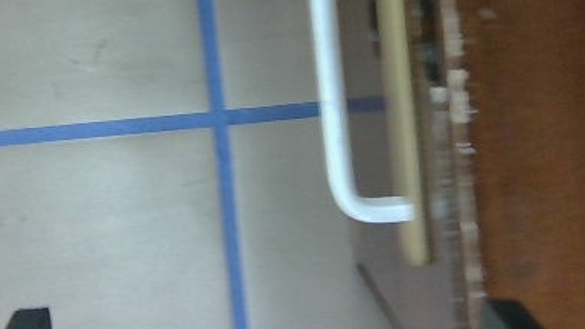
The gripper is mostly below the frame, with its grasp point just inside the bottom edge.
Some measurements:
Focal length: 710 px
Operator: how far do the fingers have to go forward to get to the white handle
(A) 8.1 cm
(B) 22.5 cm
(C) 11.4 cm
(D) 16.0 cm
Robot: D
Operator: Camera view: the white handle left or right of the gripper?
(A) right
(B) left
Robot: A
